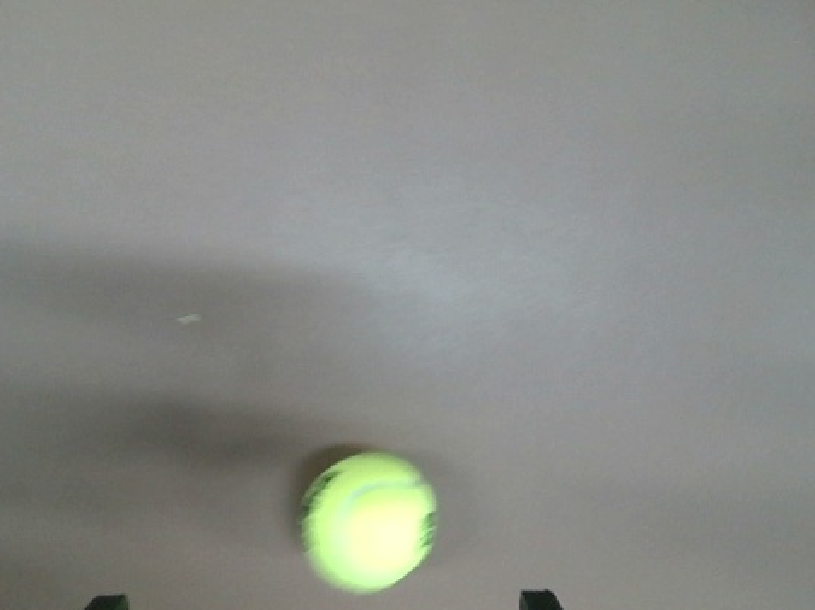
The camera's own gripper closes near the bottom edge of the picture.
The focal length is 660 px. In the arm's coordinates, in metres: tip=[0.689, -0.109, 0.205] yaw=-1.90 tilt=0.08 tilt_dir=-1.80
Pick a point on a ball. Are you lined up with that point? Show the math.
Ball: pixel (368, 508)
Going straight down, the gripper lands at: (319, 430)
Offset right in the image ≈ 0.024 m
Offset up in the image ≈ -0.030 m
Image right, in the arm's axes = (cos(yaw), sin(yaw)) = (cos(-1.90), sin(-1.90)) = (-0.323, -0.946)
Image up, in the arm's axes = (-sin(yaw), cos(yaw)) = (0.946, -0.323)
Move = offset right * image right + offset up * image up = 0.024 * (-0.323, -0.946) + (-0.030) * (0.946, -0.323) = (-0.036, -0.013) m
Goal = tip + move = (0.689, -0.109) + (-0.036, -0.013) = (0.653, -0.122) m
Distance to move = sqrt((-0.036)^2 + (-0.013)^2) = 0.038 m
Lined up (within 0.02 m)? 0.038 >= 0.02, so no
